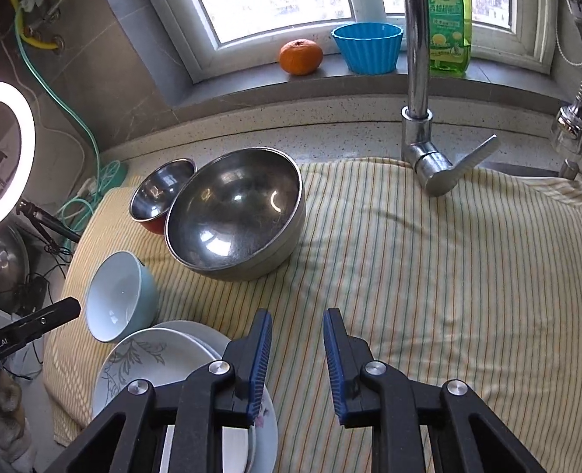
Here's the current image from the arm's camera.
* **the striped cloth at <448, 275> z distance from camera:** 22.5 centimeters
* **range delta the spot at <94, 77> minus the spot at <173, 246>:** 15.1 centimeters
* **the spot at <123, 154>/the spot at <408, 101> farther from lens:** the spot at <123, 154>
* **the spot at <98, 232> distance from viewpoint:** 41.9 centimeters
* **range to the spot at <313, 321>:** 23.7 centimeters
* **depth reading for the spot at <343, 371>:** 7.7 centimeters
